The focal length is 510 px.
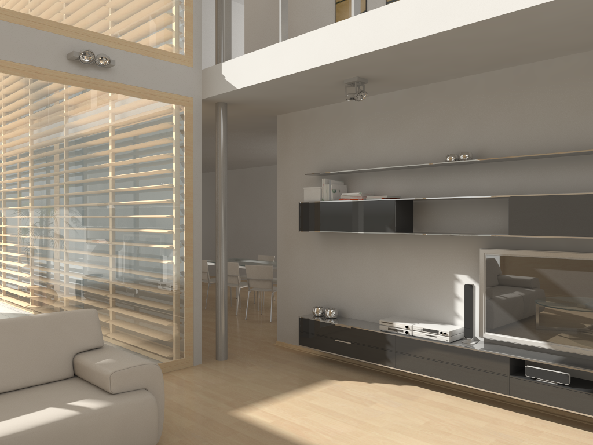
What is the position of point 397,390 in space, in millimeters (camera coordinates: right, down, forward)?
(872, 1452, 4433)

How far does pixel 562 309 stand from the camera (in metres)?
3.78

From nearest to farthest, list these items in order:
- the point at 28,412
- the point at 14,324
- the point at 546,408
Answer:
1. the point at 28,412
2. the point at 14,324
3. the point at 546,408

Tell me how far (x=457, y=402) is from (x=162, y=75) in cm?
393

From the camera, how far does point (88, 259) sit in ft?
14.5

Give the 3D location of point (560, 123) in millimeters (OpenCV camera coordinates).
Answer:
(1984, -747, 3862)

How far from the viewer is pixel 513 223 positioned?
12.5 feet

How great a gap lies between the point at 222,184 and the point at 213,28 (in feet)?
15.4

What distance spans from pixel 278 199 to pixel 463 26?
3.21 m

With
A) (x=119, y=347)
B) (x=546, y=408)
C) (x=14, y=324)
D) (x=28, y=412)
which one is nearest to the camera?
(x=28, y=412)

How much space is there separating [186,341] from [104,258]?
47.7 inches

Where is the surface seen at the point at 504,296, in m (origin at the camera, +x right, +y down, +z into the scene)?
(1.65, 0.59, 4.08)

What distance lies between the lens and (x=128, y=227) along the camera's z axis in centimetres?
467

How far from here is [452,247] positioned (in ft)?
14.7

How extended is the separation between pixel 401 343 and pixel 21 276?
318 cm

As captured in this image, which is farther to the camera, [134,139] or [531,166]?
[134,139]

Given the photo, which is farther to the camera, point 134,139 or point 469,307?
point 134,139

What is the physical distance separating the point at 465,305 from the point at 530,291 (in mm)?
529

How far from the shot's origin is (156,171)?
4868 millimetres

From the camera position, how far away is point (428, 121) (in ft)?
15.2

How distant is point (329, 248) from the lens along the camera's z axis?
548 centimetres

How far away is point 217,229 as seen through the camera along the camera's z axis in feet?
17.6

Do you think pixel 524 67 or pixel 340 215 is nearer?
pixel 524 67
